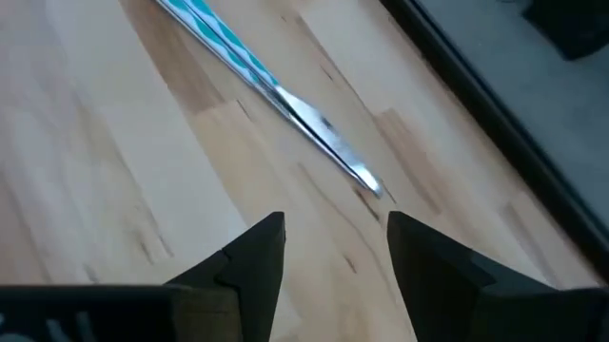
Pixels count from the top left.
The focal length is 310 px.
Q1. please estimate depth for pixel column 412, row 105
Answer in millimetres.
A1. The depth of pixel column 412, row 105 is 266 mm.

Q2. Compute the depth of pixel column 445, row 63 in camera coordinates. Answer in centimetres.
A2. In this image, the depth of pixel column 445, row 63 is roughly 28.5 cm.

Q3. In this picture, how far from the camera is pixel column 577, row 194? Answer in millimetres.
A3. The range from the camera to pixel column 577, row 194 is 255 mm.

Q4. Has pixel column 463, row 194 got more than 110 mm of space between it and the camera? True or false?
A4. true

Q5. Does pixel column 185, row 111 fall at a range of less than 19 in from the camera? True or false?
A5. true

